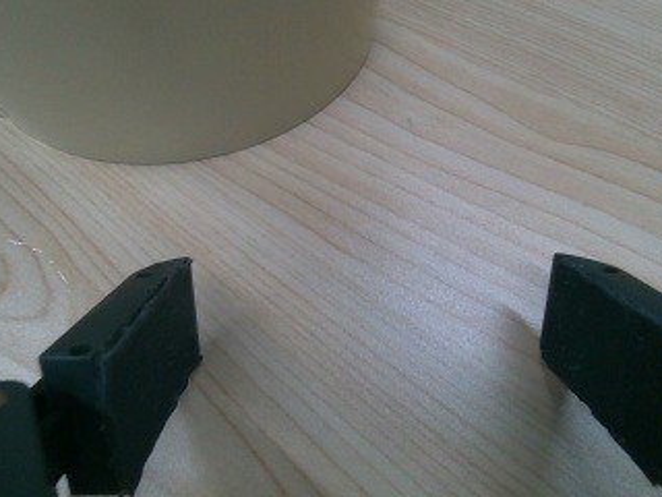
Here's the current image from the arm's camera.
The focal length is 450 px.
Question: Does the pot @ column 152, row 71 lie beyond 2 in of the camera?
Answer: yes

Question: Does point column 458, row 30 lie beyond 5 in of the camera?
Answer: yes

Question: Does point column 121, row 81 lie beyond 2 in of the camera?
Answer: yes

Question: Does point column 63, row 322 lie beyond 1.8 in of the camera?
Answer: yes

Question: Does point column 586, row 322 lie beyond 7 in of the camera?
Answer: no

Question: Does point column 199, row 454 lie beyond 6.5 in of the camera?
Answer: no

